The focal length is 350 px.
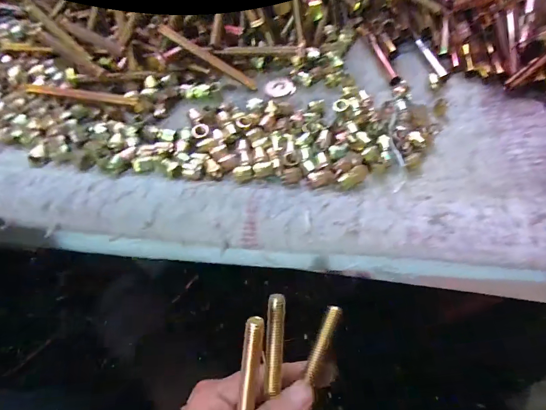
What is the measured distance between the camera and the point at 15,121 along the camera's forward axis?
282 mm

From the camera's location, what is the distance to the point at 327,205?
0.806ft

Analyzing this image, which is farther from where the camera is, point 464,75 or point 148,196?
point 464,75

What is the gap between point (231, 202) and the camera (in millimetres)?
252

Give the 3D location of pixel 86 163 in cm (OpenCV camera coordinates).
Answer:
(-14.2, -3.2, 26.5)

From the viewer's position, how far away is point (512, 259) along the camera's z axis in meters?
0.23

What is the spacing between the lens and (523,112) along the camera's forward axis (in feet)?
0.98

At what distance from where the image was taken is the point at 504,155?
276 millimetres

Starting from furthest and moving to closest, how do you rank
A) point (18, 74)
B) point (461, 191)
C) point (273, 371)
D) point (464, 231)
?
1. point (18, 74)
2. point (461, 191)
3. point (464, 231)
4. point (273, 371)

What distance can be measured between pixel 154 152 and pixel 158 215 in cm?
5.3

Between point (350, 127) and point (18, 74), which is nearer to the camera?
point (350, 127)

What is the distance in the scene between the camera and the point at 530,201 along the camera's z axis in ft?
0.82

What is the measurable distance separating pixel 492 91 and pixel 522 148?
72 millimetres

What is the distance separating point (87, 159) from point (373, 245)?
22.1 centimetres

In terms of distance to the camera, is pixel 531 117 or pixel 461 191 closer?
pixel 461 191

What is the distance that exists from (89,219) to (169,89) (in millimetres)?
138

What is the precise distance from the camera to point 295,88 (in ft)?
1.05

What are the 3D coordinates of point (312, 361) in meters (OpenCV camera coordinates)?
(0.024, 0.095, 0.211)

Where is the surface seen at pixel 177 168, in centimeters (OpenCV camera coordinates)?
(-7.2, -2.8, 26.2)

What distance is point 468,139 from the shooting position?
0.953 ft

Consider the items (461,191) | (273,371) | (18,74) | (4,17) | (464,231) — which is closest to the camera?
(273,371)

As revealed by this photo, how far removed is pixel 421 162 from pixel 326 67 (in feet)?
0.42

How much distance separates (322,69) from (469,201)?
0.572ft
